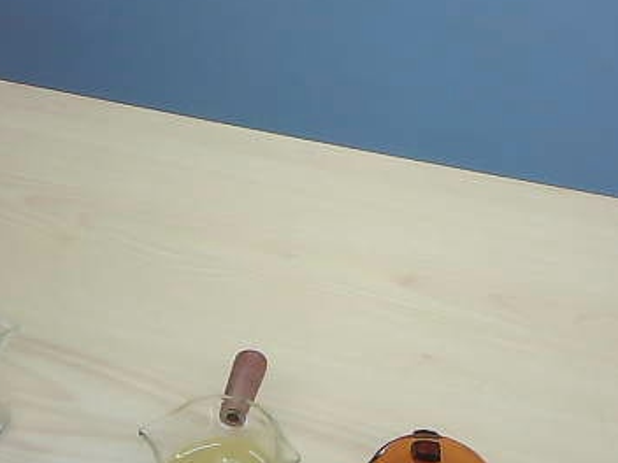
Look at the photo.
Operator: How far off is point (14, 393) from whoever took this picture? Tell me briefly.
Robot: Measured from the camera, point (14, 393) is 0.473 m away.
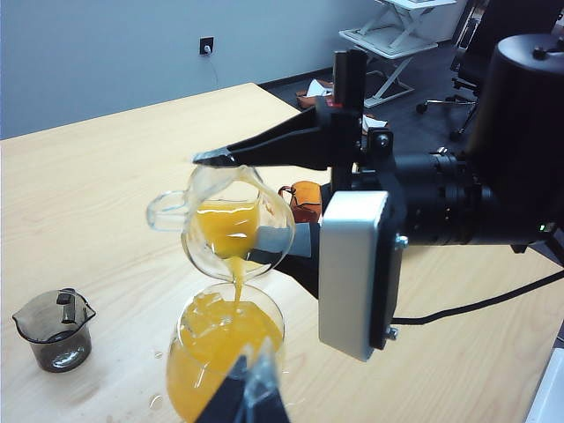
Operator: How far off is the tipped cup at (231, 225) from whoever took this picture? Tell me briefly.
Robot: Measured from the camera, the tipped cup at (231, 225) is 0.223 m away.
